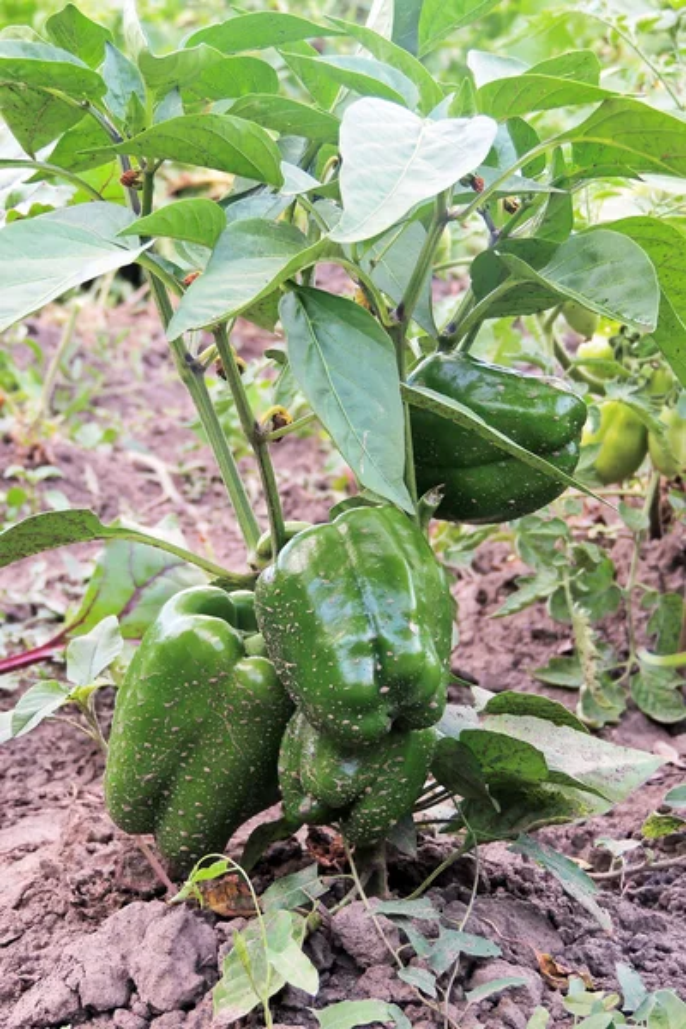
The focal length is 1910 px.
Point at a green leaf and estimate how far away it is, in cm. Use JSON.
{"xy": [347, 395], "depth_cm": 60.0}
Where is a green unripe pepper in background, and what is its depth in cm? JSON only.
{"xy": [194, 728], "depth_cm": 68.5}
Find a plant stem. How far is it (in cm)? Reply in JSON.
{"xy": [208, 422], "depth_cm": 70.7}
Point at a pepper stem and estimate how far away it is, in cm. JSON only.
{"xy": [252, 439], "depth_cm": 67.3}
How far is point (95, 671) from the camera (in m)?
0.722
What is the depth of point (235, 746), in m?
0.683
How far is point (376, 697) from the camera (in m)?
0.622
